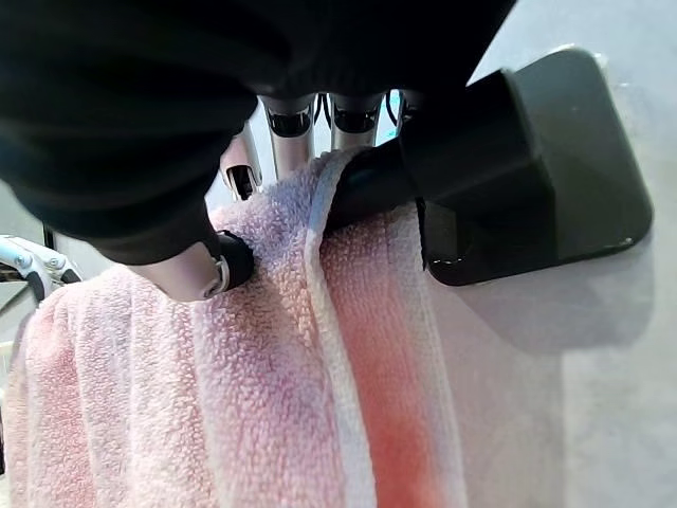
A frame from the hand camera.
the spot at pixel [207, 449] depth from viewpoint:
11.5 cm
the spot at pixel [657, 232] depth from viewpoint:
13.1 cm
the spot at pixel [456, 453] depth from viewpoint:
12.4 cm
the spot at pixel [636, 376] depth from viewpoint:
12.9 cm
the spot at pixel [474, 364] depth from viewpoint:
16.3 cm
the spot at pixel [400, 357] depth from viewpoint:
11.8 cm
